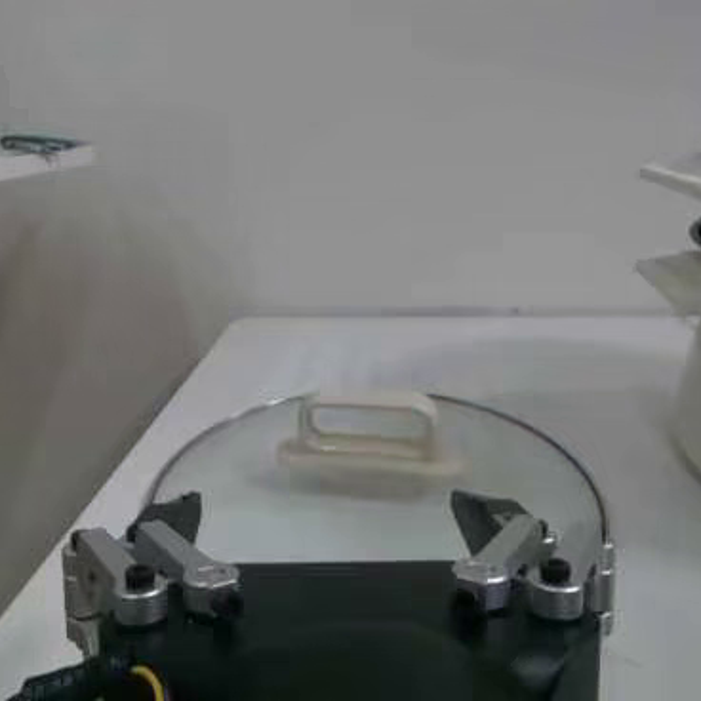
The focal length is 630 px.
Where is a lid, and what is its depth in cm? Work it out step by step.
Location: (324, 475)
Edges: (156, 481), (585, 472)
Apparent size = √((585 - 156)² + (481 - 472)²) = 429 px
True size ≈ 28.8 cm
Depth = focal length · true size / apparent size = 630 · 28.8 / 429 = 42.3 cm
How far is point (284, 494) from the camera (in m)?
0.407
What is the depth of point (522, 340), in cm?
63.9
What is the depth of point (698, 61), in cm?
59.3
